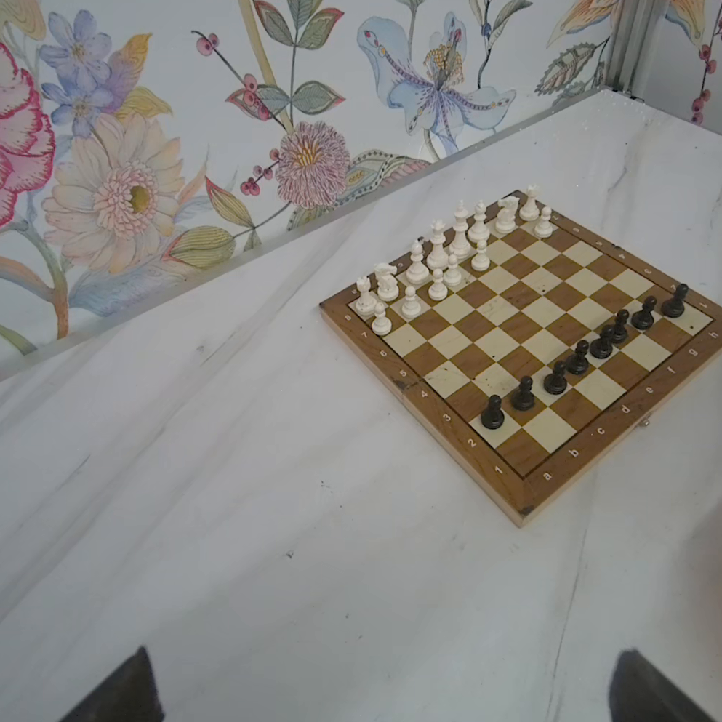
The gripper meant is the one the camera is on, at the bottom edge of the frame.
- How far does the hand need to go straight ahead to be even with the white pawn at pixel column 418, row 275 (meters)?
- I'd say 0.36m.
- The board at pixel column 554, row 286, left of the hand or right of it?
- Looks like right.
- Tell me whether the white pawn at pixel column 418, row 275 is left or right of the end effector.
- Right, as far as I can tell.
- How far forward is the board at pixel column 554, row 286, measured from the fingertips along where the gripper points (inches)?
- Estimated 14in.
